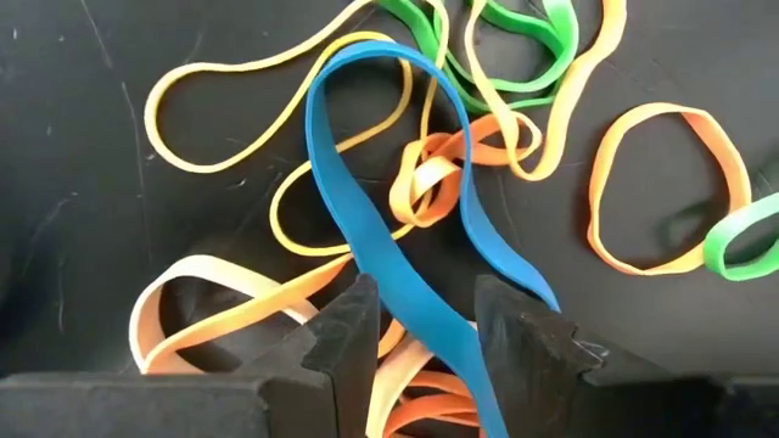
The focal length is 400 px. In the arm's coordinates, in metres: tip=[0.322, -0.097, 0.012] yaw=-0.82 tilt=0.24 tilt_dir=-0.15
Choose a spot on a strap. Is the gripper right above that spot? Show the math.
Strap: at (704, 125)
Going straight down, the gripper lands at: (424, 285)
Error right in the image ~ 0.095 m
Error up in the image ~ 0.045 m
Image right, in the arm's axes = (cos(yaw), sin(yaw)) = (cos(-0.82), sin(-0.82)) = (0.682, -0.731)
Image up, in the arm's axes = (-sin(yaw), cos(yaw)) = (0.731, 0.682)
Move = error right * image right + error up * image up = 0.095 * (0.682, -0.731) + 0.045 * (0.731, 0.682) = (0.098, -0.039) m
New position = tip + move = (0.322, -0.097) + (0.098, -0.039) = (0.420, -0.136) m
Length of the move = sqrt(0.098**2 + (-0.039)**2) = 0.105 m
Lined up (within 0.02 m)? 0.105 >= 0.02, so no
